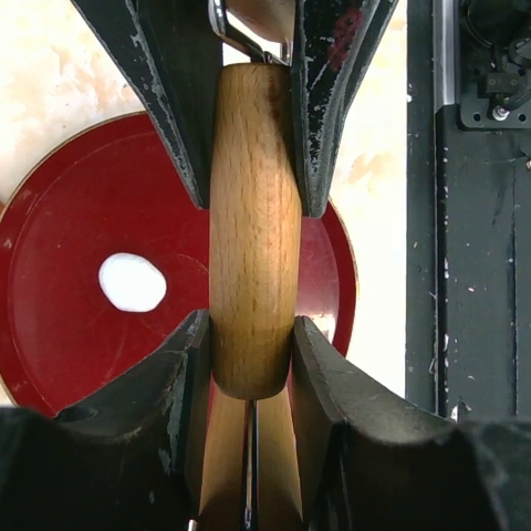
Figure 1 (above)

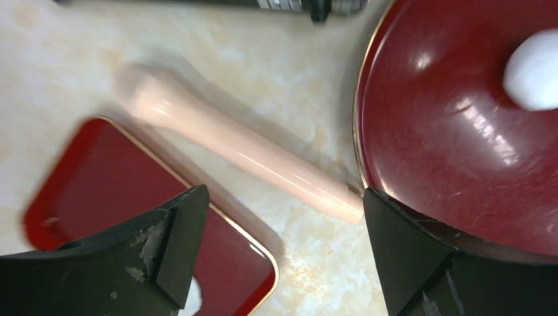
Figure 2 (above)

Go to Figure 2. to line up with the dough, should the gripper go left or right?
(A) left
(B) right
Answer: (B)
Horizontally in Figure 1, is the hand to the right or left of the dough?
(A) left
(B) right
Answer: (B)
